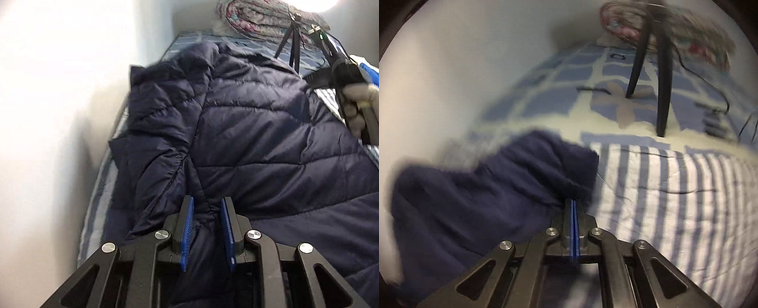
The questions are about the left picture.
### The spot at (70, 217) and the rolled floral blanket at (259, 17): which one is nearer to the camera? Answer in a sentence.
The spot at (70, 217) sits closer.

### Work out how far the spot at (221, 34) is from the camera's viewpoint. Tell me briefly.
Around 870 mm.

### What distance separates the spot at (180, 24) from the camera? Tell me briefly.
Estimated at 1054 mm.

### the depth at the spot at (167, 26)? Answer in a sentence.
I'd estimate 668 mm.

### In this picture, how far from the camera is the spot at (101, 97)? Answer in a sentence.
The camera is 271 mm from the spot at (101, 97).

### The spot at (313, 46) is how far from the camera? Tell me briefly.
Somewhere near 758 mm.

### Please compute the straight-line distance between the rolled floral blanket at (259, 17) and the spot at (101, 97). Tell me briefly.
About 966 mm.

